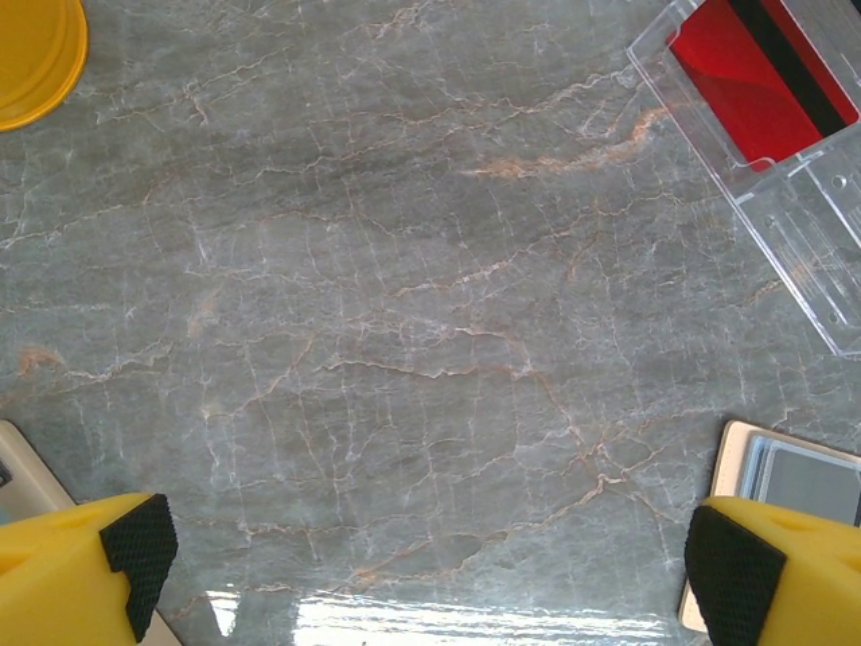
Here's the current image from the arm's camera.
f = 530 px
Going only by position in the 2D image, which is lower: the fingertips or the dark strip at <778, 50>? The fingertips.
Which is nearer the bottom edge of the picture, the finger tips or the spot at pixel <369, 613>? The spot at pixel <369, 613>.
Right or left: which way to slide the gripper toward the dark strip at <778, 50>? Right.
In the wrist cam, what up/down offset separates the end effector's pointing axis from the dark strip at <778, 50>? Up 80 millimetres.
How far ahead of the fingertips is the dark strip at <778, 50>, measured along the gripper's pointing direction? Approx. 200 millimetres.
